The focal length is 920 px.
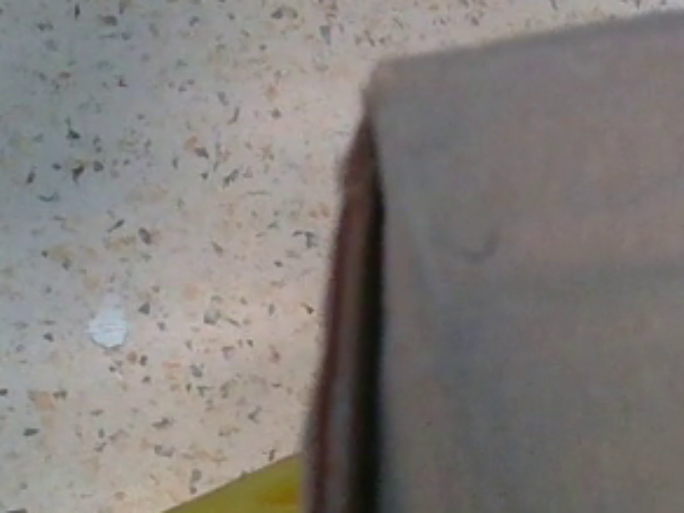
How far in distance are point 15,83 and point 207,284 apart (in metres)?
0.056

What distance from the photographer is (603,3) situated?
0.238 meters

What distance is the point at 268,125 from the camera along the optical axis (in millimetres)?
201

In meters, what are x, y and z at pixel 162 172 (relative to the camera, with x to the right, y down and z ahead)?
(-0.037, -0.018, 0.192)

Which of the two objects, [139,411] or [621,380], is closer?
[621,380]

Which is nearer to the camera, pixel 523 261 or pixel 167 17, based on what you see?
pixel 523 261

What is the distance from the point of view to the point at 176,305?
0.194 metres

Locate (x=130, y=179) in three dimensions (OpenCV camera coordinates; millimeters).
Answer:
(-44, -16, 190)

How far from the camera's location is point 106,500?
189 millimetres

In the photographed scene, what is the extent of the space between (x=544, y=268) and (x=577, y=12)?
199 millimetres

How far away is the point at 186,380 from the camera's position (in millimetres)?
195

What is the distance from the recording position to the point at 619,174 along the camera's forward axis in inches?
2.08

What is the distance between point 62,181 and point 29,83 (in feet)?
0.068

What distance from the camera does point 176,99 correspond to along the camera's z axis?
193mm

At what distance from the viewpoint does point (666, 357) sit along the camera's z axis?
51 mm

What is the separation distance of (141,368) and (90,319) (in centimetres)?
1.5

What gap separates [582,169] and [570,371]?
0.012 m

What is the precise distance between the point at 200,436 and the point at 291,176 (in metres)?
0.059

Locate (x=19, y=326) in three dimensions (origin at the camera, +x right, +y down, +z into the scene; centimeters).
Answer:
(-6.3, 1.3, 18.2)

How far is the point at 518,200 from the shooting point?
54 millimetres
